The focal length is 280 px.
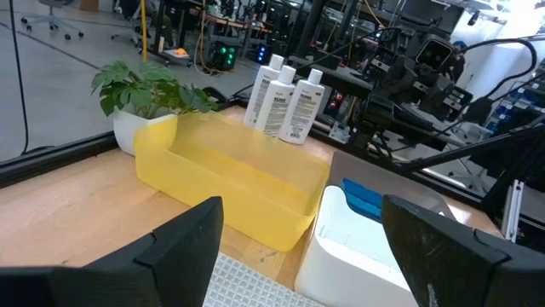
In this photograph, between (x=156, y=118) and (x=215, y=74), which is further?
(x=215, y=74)

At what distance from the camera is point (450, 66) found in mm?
485

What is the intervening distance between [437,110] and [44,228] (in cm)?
57.0

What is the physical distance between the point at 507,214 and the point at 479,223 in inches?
2.89

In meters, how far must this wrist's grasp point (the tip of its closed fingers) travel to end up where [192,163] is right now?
0.240

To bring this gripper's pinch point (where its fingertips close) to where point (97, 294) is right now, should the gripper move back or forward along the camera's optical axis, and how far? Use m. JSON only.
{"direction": "back", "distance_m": 0.067}

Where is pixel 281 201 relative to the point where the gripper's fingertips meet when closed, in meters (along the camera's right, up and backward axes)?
(0.000, -0.054, -0.330)

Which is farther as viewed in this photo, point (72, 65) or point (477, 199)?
point (72, 65)

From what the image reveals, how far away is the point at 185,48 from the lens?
426.9cm

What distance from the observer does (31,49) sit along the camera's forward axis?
9.616 ft

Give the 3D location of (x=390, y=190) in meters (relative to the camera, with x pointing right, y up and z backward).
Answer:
(0.257, -0.077, -0.612)

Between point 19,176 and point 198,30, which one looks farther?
point 198,30

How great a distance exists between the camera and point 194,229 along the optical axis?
0.078 metres

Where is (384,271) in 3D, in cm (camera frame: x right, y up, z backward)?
(9.4, -9.9, -23.4)

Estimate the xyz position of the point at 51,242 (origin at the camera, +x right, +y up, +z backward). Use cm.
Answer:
(-20.8, -8.1, -25.4)

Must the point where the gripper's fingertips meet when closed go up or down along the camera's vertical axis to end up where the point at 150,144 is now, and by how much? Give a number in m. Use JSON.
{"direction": "up", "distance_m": 0.033}

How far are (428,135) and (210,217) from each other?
3.908 feet

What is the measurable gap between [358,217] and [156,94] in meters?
0.321

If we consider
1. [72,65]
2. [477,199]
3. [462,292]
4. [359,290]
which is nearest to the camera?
[462,292]

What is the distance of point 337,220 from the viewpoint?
0.363 metres

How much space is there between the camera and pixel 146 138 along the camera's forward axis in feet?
1.160

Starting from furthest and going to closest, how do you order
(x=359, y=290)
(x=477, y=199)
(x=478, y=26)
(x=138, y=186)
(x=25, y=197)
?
1. (x=478, y=26)
2. (x=477, y=199)
3. (x=138, y=186)
4. (x=25, y=197)
5. (x=359, y=290)

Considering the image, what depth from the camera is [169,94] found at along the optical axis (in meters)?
0.395

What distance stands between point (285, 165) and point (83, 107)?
2.379m

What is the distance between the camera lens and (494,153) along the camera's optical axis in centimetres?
68.1

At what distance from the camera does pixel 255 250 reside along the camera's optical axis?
328mm

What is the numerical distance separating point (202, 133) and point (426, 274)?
42.4cm
